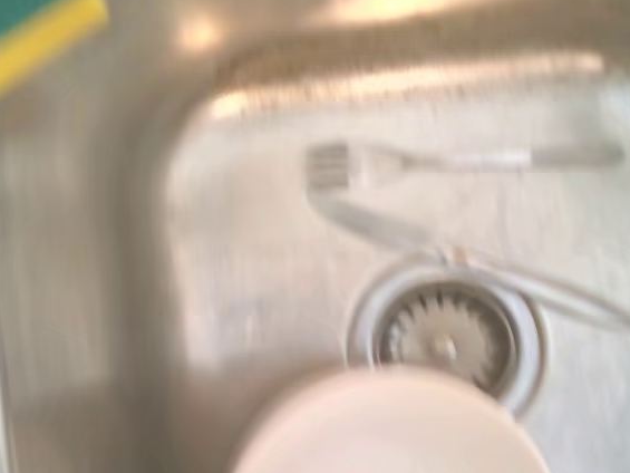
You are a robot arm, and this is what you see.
is pixel (588, 164) nearer to camera compared to the white bowl at (390, 438)
A) No
B) Yes
=> A) No
is the fork at (436, 162) nearer to camera compared to pixel (116, 432)
A) Yes
B) No
=> B) No
what is distance between the fork at (436, 162) and the white bowl at (390, 438)
A) 6.5 in
B) 4.2 in
=> A) 6.5 in
Measure pixel (588, 164) to pixel (146, 389), straight line.
A) 48.7 in
B) 11.3 in
C) 5.4 in
D) 23.4 in
=> B) 11.3 in
How much distance lies between pixel (113, 154) and pixel (349, 126), point to point?
A) 5.3 in
B) 2.9 in
=> A) 5.3 in
